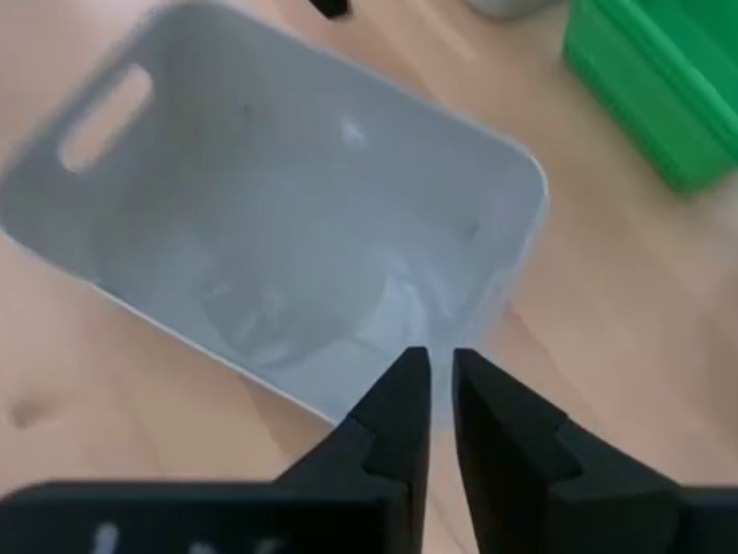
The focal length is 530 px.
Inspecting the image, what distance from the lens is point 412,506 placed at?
0.208ft

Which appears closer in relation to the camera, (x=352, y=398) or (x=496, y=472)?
(x=496, y=472)

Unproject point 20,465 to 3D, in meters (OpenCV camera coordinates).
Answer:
(-0.156, 0.085, 0.241)

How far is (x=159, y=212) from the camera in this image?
289 mm

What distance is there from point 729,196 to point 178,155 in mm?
330

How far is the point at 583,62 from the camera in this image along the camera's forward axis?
33.2 centimetres

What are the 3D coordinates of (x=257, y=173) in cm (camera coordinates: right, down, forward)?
(-6.2, -5.8, 30.0)

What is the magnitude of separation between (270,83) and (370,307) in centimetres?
13.0

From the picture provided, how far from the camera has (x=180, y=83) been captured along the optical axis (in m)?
0.280

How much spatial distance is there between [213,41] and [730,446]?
1.096ft

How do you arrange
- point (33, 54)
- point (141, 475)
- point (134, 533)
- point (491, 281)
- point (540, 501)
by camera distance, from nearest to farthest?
point (134, 533) → point (540, 501) → point (141, 475) → point (491, 281) → point (33, 54)

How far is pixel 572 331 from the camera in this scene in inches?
10.85

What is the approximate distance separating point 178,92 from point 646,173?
27.7 cm

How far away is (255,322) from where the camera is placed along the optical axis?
0.269m

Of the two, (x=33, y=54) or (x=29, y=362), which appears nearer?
(x=29, y=362)

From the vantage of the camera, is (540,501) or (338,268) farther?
(338,268)

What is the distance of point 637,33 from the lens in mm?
284

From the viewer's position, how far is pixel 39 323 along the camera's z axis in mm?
266

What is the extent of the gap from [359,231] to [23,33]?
246 millimetres

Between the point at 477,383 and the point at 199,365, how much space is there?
0.669 ft

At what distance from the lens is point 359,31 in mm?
347

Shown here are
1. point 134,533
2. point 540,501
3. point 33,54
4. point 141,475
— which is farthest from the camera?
point 33,54

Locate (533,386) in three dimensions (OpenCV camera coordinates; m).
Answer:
(0.084, 0.056, 0.264)
